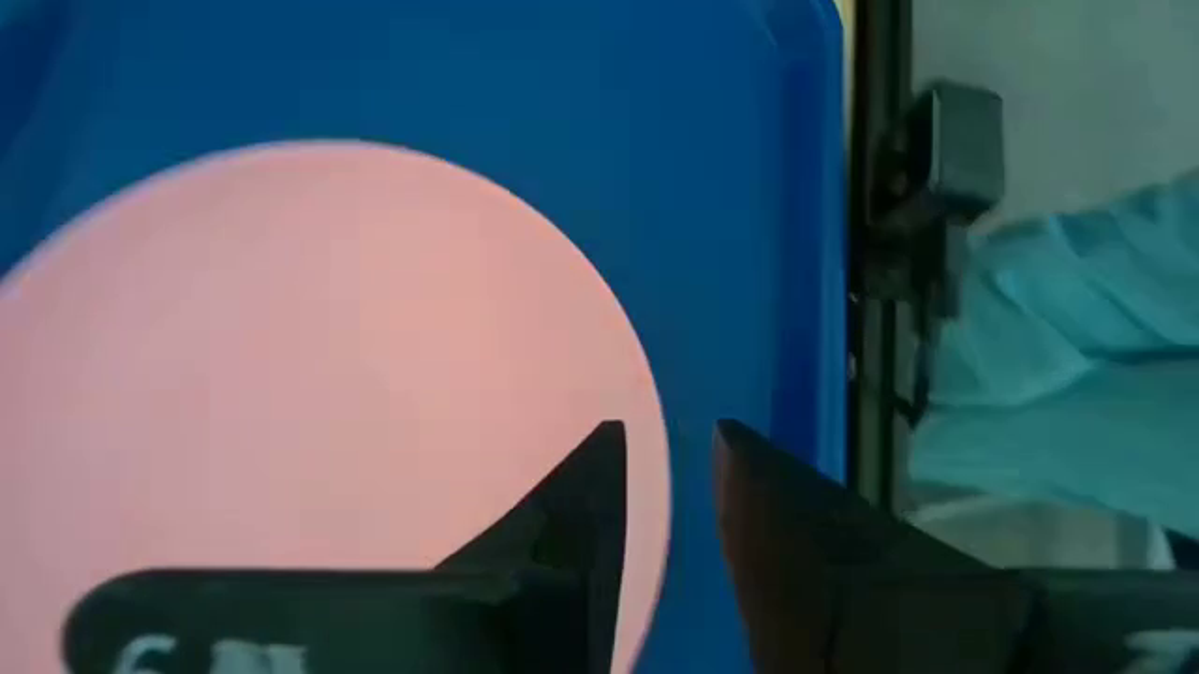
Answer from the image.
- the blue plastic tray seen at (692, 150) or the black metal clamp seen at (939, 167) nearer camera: The black metal clamp
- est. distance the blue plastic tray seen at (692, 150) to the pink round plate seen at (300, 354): 7.1 in
